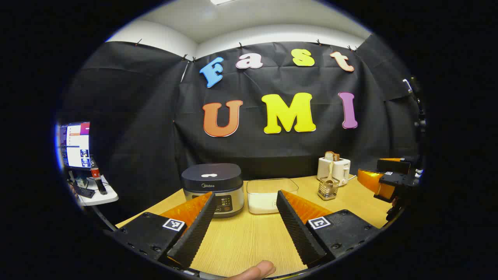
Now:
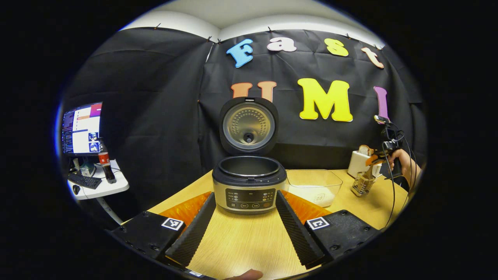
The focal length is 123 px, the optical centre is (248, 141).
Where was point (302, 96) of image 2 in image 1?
[266, 112]
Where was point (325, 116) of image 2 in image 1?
[288, 129]
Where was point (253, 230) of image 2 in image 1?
[218, 231]
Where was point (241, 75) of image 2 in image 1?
[211, 95]
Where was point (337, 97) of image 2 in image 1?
[300, 109]
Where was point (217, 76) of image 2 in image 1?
[190, 97]
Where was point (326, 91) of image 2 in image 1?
[288, 105]
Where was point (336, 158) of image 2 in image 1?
[304, 166]
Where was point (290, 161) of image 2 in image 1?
[259, 172]
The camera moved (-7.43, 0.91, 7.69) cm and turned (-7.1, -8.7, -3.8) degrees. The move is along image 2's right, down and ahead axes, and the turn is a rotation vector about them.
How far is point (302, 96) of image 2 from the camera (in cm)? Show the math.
Same point in image 1: (266, 112)
Lens distortion: too large to triangulate
Estimated depth ≈ 62.5 cm
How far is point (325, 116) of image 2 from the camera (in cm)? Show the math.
Same point in image 1: (288, 129)
Lens distortion: too large to triangulate
Estimated depth ≈ 59.0 cm
